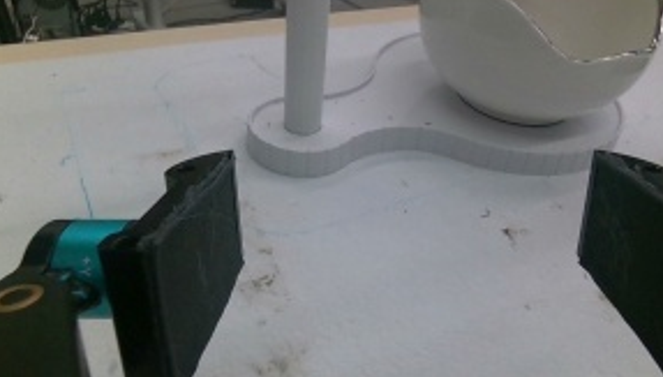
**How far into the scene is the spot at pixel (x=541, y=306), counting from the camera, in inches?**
Looks like 8.2 in.

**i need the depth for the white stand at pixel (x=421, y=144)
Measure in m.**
Looks like 0.286 m.

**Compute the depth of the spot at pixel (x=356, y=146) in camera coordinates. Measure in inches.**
Close to 10.8 in.

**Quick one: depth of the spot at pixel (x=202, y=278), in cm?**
Around 8.6 cm.

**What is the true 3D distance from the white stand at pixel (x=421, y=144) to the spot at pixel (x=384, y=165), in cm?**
Just about 2.8 cm.

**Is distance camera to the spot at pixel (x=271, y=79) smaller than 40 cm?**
Yes

